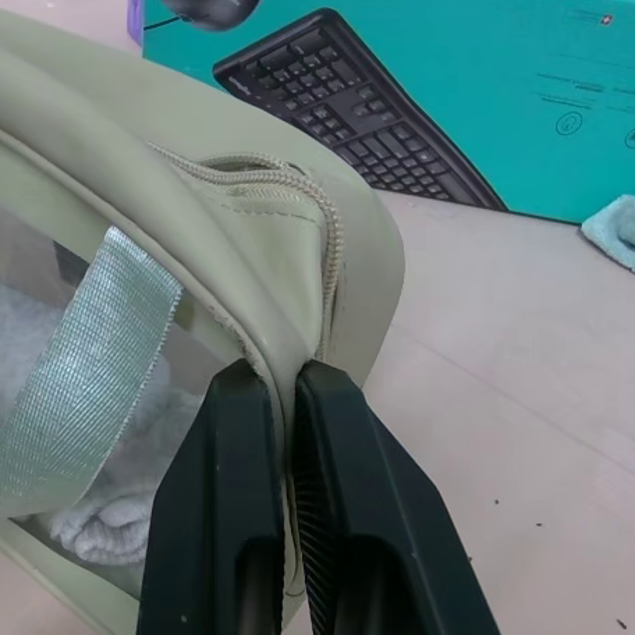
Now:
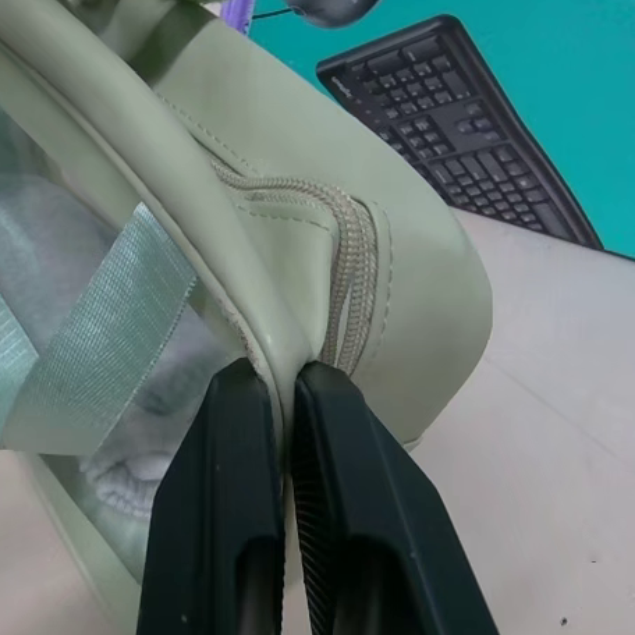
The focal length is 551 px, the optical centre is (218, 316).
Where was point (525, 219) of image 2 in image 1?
[432, 190]
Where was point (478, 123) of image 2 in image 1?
[372, 105]
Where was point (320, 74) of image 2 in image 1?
[217, 75]
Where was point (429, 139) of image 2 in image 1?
[330, 126]
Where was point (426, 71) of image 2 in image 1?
[316, 62]
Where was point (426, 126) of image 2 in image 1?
[325, 113]
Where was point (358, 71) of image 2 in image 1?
[252, 69]
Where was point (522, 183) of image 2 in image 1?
[423, 157]
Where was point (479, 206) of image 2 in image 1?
[388, 183]
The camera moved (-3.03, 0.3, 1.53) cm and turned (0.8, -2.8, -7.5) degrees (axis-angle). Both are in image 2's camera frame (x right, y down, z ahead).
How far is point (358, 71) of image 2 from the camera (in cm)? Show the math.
In image 1: (252, 69)
Lens distortion: small
Corrected for the turn = (252, 69) rotated by (-0.8, 2.8, 7.5) degrees = (310, 85)
Parallax in x = 310 − 358 = -48 px
Pixels from centre = 310 − 218 = 92 px
Depth = (focal length × move right − pixels from centre × move ahead) ÷ parallax = (551 × (-3.03) − 92 × 1.53) ÷ (-48) = (-1669.53 − 140.76) ÷ (-48) = -1810.29 ÷ (-48) = 37.7 cm
